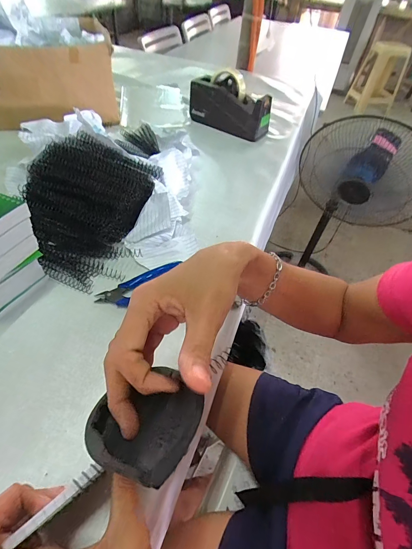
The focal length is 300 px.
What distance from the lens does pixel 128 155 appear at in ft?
1.618

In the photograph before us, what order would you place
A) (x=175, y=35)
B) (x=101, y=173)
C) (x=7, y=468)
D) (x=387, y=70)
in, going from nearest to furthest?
(x=7, y=468), (x=101, y=173), (x=175, y=35), (x=387, y=70)

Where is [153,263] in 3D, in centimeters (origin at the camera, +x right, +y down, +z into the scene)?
(-7.6, -1.6, 43.2)

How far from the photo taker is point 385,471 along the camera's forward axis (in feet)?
0.824

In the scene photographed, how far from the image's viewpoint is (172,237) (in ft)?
1.469

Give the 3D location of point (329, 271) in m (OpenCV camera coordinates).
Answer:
(0.637, -0.014, 1.531)

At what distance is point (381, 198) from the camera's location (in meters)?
0.861

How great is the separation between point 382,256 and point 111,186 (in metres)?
1.619

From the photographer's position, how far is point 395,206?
896mm

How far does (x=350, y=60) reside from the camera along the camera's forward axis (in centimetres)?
179.6

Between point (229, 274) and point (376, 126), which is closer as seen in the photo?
point (229, 274)

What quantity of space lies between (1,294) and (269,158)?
0.572 metres

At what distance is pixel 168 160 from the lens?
0.498 meters

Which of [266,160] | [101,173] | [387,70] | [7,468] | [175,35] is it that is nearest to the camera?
[7,468]

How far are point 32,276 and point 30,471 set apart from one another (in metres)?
0.213

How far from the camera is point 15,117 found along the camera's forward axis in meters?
0.619

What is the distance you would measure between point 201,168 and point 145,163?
151 mm

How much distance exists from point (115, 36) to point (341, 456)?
2641mm

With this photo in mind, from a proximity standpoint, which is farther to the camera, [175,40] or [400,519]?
[175,40]

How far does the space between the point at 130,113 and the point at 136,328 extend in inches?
27.80

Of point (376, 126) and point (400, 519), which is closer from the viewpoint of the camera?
point (400, 519)

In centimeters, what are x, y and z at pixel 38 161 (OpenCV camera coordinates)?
(-25.0, -16.9, 44.0)

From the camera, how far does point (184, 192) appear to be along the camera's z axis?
20.23 inches
